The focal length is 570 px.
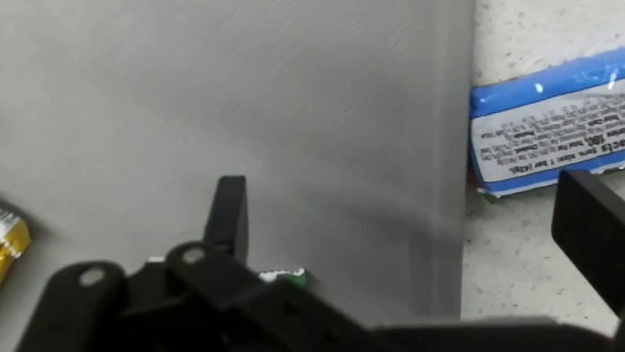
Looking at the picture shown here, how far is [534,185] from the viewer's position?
21.6 centimetres

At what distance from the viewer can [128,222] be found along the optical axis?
0.249 meters

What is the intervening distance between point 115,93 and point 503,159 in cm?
15.2

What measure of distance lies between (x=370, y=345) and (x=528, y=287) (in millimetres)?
196

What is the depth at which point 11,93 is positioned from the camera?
0.226 m

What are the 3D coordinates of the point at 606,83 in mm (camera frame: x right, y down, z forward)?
(102, -32, 200)

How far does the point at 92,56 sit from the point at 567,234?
0.177 metres

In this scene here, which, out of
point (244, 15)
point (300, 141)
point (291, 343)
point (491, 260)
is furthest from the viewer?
point (491, 260)

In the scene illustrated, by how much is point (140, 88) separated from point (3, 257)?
9.1 centimetres

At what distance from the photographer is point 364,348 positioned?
3.26 inches

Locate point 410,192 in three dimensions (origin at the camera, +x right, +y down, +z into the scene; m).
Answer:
(0.040, 0.006, 0.236)

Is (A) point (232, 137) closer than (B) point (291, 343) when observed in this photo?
No

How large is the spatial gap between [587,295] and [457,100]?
4.60 inches

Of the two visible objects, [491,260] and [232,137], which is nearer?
[232,137]

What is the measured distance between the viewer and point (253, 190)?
0.240 m

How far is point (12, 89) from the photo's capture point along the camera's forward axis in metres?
0.225

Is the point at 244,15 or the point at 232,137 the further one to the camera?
the point at 232,137

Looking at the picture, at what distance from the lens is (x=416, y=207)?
23.7 centimetres

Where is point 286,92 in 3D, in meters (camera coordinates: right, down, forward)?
(-0.010, -0.033, 0.221)

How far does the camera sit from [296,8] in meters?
0.207

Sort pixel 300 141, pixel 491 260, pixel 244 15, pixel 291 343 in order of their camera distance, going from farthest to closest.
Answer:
pixel 491 260 → pixel 300 141 → pixel 244 15 → pixel 291 343

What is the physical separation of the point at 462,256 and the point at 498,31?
0.288 feet

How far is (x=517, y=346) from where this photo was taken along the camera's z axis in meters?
0.092
